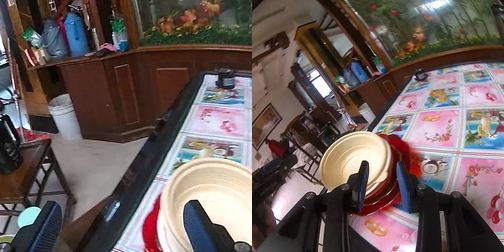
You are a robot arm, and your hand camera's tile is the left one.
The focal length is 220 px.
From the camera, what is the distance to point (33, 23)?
1822 mm

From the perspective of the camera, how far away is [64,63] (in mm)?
1660

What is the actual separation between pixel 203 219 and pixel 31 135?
2410 millimetres

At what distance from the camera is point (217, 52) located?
1.285m

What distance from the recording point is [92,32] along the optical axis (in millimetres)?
1616

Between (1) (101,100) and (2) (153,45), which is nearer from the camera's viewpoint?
(2) (153,45)

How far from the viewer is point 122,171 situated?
153.2 centimetres

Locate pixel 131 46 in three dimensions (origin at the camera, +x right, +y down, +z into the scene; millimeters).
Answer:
(41, -578, 1529)

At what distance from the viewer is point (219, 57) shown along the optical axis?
4.249 feet

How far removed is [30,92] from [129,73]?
3.756 ft

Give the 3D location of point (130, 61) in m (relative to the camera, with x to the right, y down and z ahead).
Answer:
(0.036, -0.470, 1.568)

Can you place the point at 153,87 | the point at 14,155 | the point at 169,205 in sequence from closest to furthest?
the point at 169,205 < the point at 14,155 < the point at 153,87

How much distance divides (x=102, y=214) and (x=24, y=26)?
200.1 centimetres

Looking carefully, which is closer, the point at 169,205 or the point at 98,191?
the point at 169,205

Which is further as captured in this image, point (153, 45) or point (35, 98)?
point (35, 98)

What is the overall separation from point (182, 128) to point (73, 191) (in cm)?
114.7

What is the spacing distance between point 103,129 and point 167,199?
1.671 metres

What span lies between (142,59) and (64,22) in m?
0.689

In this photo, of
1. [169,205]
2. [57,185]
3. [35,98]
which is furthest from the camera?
[35,98]

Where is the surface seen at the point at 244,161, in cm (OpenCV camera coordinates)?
(21.7, 6.2, 36.1)

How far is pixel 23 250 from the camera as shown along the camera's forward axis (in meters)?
0.067

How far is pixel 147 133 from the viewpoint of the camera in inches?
72.72

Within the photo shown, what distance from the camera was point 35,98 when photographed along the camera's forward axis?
2.144 m
